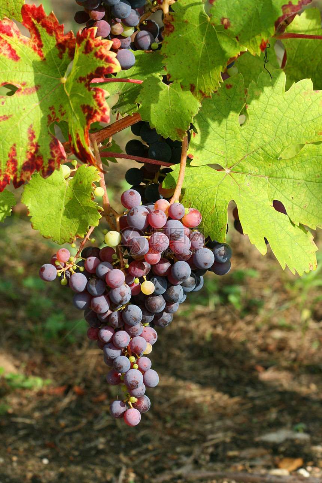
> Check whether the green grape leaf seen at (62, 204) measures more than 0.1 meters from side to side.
No.
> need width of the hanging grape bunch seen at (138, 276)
About 0.125 meters.
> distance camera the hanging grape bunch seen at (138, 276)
About 0.445 meters.
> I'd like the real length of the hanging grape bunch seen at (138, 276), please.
About 0.197 meters.
